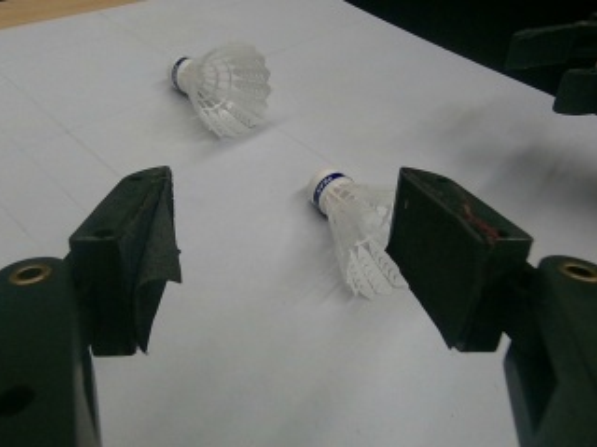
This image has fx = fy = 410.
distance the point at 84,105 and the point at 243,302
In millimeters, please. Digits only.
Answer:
191
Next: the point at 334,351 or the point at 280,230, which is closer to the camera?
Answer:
point at 334,351
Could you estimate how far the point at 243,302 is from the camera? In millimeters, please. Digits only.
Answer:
199
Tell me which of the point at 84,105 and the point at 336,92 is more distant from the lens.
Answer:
point at 336,92
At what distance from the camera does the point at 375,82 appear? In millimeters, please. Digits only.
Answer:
391
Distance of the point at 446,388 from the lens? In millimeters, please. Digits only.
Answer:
194
